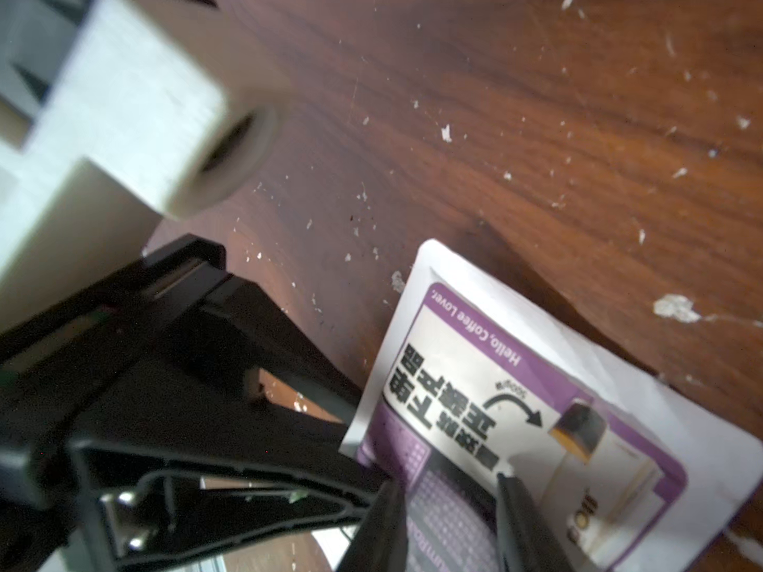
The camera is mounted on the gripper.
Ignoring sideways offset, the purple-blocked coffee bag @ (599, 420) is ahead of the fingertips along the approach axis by 0.8 cm.
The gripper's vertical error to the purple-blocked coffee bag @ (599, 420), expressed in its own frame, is 2.0 cm up.
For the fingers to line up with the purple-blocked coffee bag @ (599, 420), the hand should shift 4.4 cm to the right.
